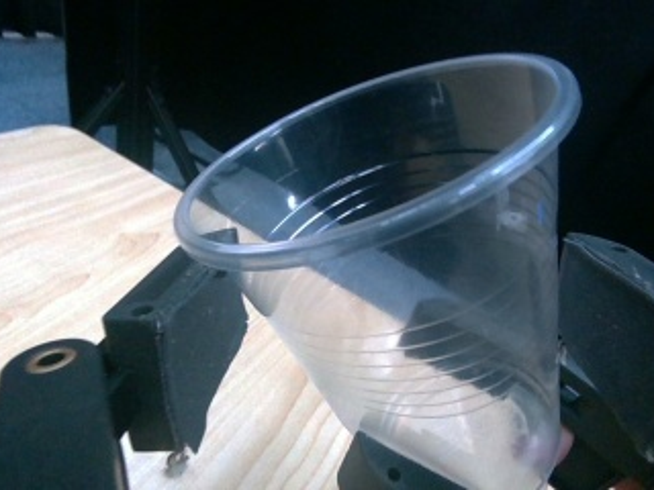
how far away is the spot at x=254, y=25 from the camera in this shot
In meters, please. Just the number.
1.164
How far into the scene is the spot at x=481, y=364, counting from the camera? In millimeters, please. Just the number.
84
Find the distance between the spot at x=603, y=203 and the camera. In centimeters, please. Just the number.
86.5
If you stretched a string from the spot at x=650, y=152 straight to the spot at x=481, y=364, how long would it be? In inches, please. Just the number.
36.8
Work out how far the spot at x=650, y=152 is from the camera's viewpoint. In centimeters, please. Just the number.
79.0
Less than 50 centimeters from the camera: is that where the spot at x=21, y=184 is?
Yes
